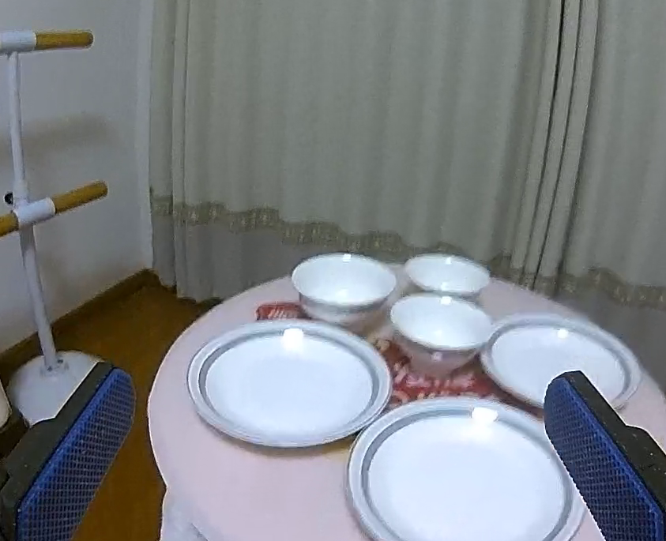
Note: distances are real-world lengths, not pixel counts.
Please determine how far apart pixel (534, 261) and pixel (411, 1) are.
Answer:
~2.7 feet
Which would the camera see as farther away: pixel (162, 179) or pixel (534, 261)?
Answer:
pixel (162, 179)
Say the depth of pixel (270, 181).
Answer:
~5.4 feet
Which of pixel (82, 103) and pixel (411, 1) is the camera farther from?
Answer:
pixel (82, 103)
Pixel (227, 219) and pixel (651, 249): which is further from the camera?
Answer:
pixel (227, 219)
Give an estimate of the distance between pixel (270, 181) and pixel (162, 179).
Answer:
~1.5 feet
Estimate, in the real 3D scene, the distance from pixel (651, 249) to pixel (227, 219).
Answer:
~4.6 feet
